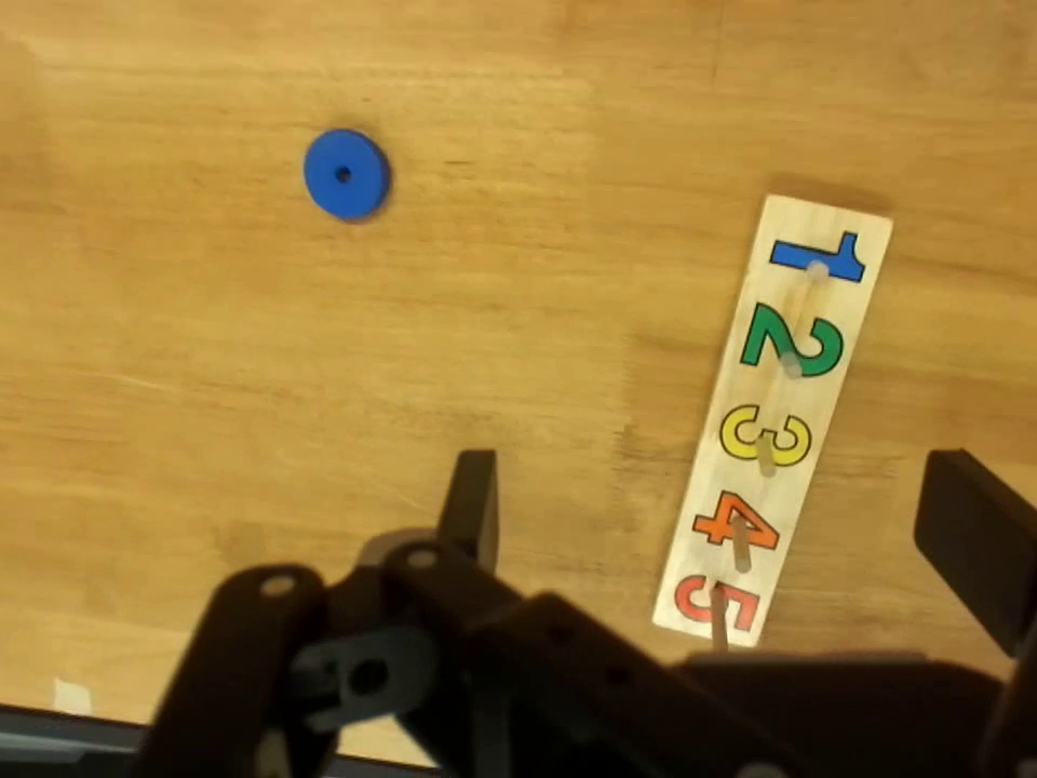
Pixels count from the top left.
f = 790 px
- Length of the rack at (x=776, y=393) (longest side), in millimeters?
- about 220 millimeters
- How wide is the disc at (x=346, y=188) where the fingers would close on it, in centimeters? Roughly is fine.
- about 4 centimeters
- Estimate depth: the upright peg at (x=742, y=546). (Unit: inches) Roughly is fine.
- about 15 inches
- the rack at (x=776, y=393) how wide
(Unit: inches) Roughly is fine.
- about 2 inches
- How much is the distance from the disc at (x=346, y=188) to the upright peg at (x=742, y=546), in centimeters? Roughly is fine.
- about 25 centimeters
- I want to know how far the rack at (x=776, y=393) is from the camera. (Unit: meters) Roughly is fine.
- about 0.36 meters
